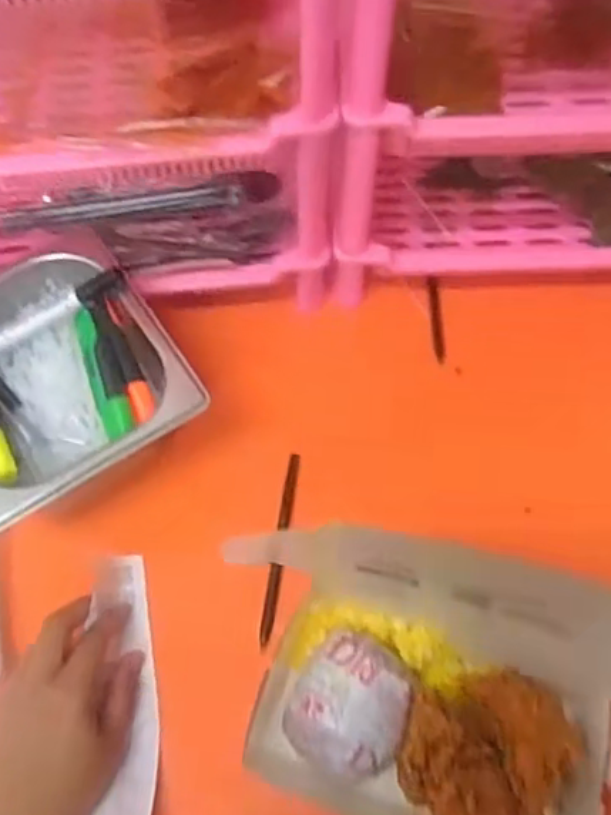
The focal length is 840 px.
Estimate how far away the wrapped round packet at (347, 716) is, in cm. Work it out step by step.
Edge pixels: (375, 639), (321, 772)
Actual span ≈ 8.5 cm
Span in the image = √((375 − 321)² + (772 − 639)²) = 144 px
Depth = focal length × actual span ÷ span in the image = 840 × 8.5 ÷ 144 = 49.6 cm
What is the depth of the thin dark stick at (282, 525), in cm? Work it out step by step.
Edge pixels: (295, 453), (263, 651)
Actual span ≈ 14.0 cm
Span in the image = √((295 − 263)² + (651 − 453)²) = 201 px
Depth = focal length × actual span ÷ span in the image = 840 × 14.0 ÷ 201 = 58.5 cm
